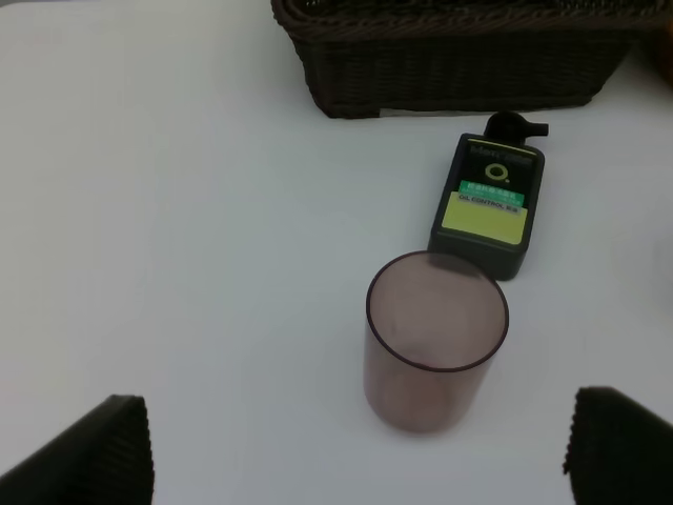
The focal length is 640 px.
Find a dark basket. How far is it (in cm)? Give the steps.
Location: (374, 55)
Endpoints: (301, 58), (621, 58)
Span in the image = 621 − 301 = 320 px
Actual span ≈ 24.6 cm
Depth = focal length × actual span ÷ span in the image = 640 × 24.6 ÷ 320 = 49.2 cm
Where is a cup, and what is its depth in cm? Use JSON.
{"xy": [437, 312], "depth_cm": 36.1}
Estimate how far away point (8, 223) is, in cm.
46.4
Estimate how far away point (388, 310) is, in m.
0.349
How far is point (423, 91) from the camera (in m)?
0.514
